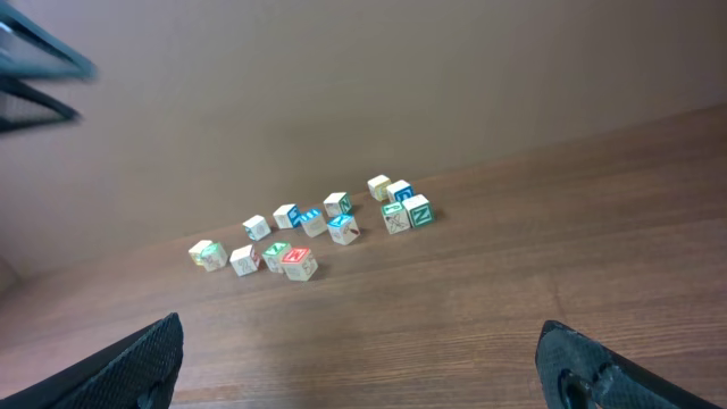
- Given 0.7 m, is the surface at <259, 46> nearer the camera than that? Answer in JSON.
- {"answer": true}
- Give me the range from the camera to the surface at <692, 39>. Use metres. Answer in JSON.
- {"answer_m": 0.486}
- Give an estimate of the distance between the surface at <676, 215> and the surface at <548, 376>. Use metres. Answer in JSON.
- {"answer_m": 0.367}
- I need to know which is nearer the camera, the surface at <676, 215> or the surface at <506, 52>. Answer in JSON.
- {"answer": "surface at <676, 215>"}
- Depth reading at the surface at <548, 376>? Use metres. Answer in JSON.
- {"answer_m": 0.090}
